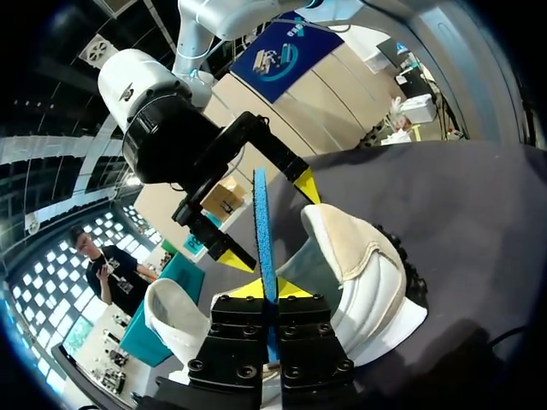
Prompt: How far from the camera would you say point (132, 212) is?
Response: 5539 millimetres

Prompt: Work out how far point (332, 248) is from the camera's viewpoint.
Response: 77 millimetres

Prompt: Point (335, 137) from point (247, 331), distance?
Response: 2385 millimetres

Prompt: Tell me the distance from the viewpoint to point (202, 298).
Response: 484 millimetres

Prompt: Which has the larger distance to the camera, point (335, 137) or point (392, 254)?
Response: point (335, 137)

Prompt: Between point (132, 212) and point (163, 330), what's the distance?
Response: 7697 millimetres

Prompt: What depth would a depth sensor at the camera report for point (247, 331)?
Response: 64 millimetres

